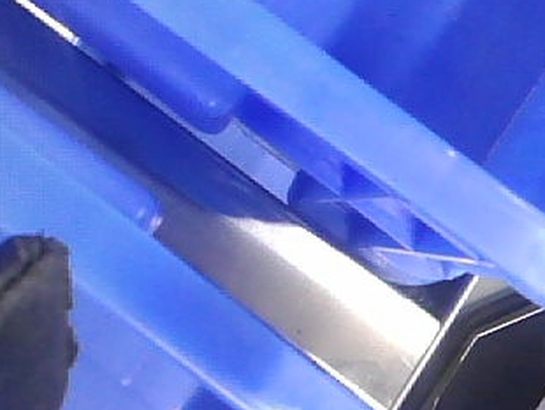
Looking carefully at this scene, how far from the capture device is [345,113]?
6.66 inches

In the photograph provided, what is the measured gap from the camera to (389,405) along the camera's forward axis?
31.2 centimetres

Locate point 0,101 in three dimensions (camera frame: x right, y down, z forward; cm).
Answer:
(-5.3, -2.0, 17.1)

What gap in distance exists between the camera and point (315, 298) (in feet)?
1.024

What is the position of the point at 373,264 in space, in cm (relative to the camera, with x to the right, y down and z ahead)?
(3.6, 2.1, 31.1)

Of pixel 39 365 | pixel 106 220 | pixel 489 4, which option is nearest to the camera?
pixel 39 365

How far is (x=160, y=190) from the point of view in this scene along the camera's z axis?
1.015 ft

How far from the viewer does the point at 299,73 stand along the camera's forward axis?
16.8cm

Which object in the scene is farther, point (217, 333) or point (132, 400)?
point (132, 400)

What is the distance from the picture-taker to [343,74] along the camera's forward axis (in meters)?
0.170

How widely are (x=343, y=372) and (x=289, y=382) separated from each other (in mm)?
149

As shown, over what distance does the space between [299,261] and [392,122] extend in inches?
5.79

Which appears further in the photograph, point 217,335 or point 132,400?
point 132,400

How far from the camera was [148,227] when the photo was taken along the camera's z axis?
0.173 metres

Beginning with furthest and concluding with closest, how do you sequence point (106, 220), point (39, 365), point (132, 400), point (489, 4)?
1. point (489, 4)
2. point (132, 400)
3. point (106, 220)
4. point (39, 365)

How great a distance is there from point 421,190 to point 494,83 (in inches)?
7.13

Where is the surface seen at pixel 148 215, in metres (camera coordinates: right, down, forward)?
(-0.025, 0.002, 0.178)

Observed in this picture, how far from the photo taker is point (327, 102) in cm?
16.9

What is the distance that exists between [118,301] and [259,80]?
4.9cm

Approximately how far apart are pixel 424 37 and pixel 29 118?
0.647 feet

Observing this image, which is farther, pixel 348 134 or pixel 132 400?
pixel 132 400

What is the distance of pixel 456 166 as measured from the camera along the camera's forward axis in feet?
0.565
